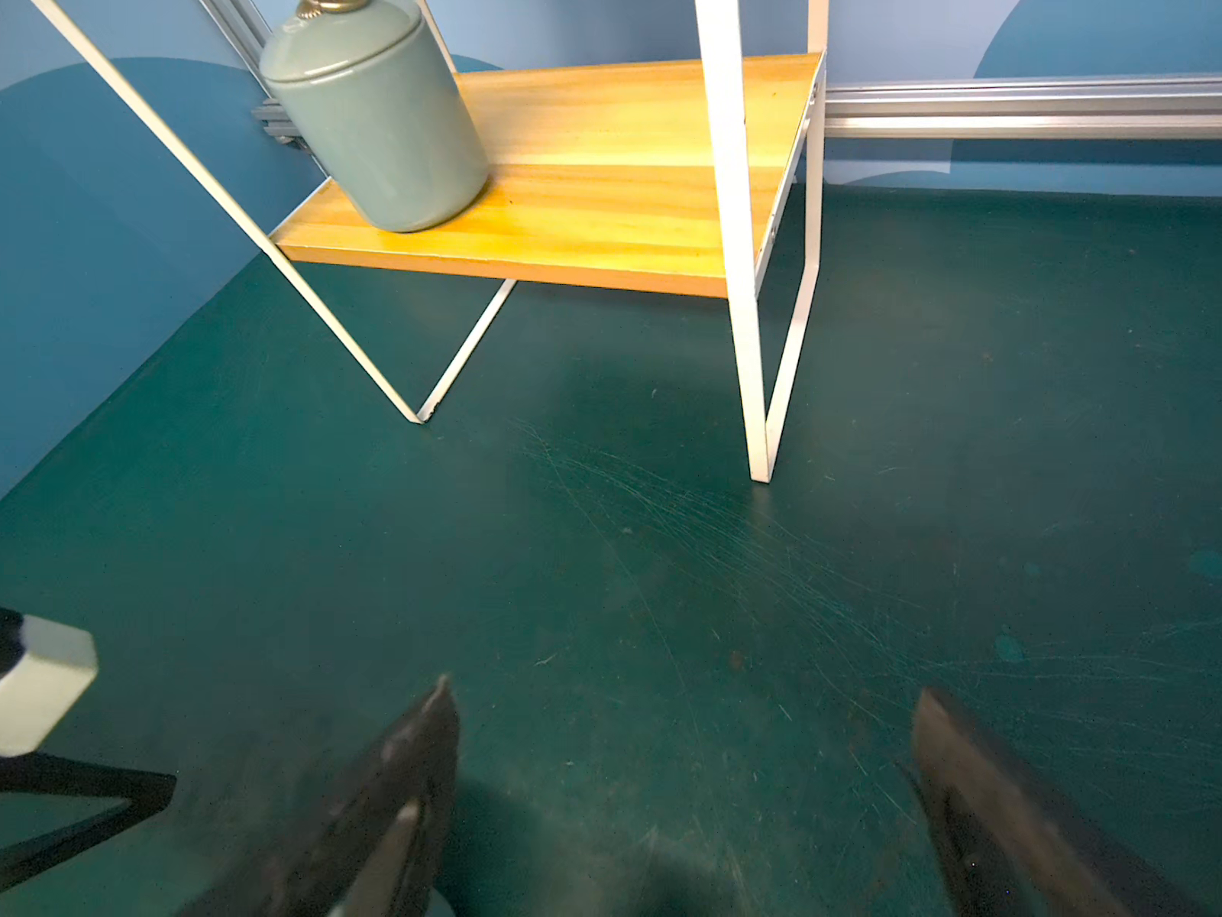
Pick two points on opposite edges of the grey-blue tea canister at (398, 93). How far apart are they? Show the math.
Actual size ≈ 7.5 cm
Edge pixels: (314, 152), (444, 61)
Apparent size = √((444 - 314)² + (152 - 61)²) = 159 px
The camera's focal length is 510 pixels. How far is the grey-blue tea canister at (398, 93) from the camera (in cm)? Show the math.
Depth = focal length × actual size / apparent size = 510 × 7.5 / 159 = 24.1 cm
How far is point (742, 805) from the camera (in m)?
0.254
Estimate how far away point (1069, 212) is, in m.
0.440
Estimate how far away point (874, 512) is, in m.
0.325
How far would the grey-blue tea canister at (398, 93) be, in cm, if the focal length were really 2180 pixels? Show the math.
Depth = focal length × actual size / apparent size = 2180 × 7.5 / 159 = 102.8 cm
